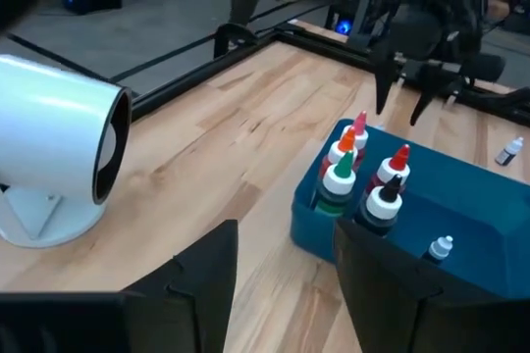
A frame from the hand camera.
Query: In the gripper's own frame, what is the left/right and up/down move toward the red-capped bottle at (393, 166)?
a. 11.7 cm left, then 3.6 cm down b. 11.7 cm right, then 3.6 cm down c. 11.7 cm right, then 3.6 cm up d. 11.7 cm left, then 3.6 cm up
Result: b
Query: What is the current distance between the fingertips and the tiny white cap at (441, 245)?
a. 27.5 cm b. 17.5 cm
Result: a
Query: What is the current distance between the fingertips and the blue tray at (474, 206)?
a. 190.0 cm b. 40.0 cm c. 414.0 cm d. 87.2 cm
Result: b
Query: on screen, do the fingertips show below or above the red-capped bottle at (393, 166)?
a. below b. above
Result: a
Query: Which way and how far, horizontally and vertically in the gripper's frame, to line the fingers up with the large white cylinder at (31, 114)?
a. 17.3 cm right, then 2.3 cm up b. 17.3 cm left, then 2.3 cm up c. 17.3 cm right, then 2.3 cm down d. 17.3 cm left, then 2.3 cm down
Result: b
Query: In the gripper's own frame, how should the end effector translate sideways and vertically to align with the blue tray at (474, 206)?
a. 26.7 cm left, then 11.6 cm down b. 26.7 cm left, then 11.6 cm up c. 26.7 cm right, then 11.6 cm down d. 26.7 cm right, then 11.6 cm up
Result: c
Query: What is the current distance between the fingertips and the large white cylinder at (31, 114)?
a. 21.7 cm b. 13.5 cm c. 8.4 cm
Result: a
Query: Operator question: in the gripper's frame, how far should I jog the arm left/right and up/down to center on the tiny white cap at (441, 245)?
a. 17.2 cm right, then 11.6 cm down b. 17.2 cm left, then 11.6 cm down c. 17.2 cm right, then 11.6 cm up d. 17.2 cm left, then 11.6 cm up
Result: a
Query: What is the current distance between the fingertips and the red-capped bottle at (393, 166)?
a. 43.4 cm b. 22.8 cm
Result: b
